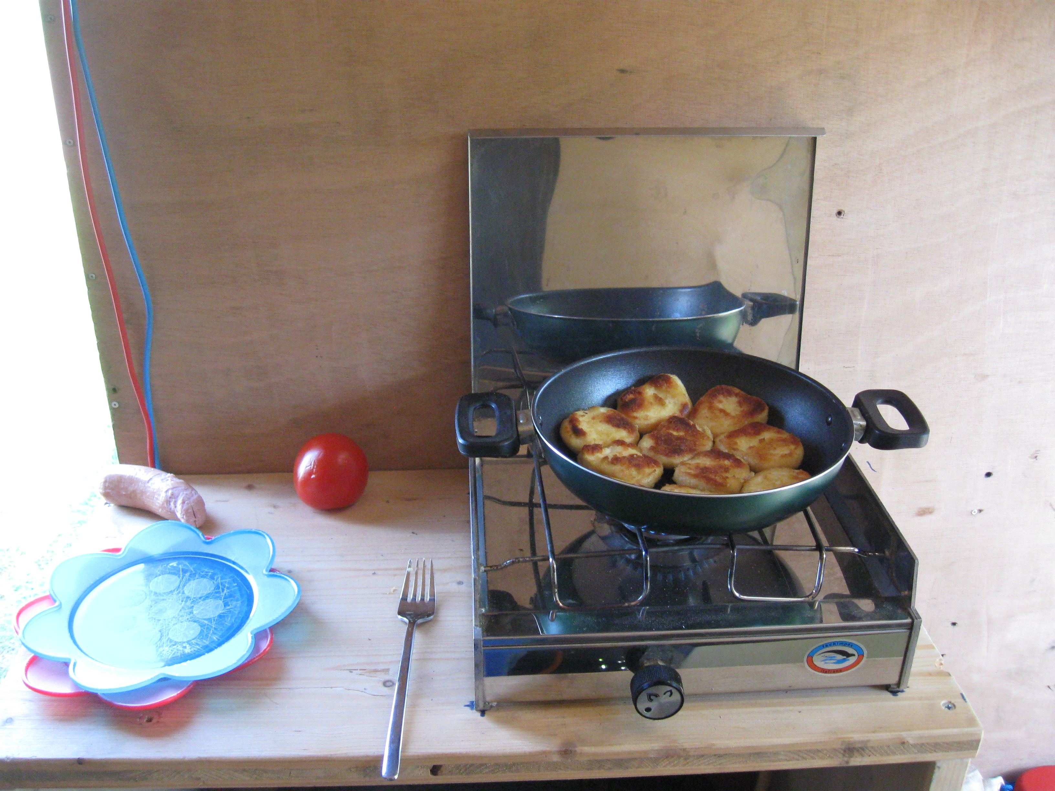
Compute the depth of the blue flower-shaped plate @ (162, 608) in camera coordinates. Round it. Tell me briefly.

Around 76 cm.

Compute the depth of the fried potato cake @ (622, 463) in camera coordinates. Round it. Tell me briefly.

Around 75 cm.

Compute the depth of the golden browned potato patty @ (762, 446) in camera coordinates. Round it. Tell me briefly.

Around 78 cm.

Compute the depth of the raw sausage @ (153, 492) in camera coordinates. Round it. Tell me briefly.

Around 89 cm.

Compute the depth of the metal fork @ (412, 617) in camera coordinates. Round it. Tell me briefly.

Around 77 cm.

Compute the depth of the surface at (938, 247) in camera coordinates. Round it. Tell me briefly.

Around 92 cm.

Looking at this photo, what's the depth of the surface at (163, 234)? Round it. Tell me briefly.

Roughly 88 cm from the viewpoint.

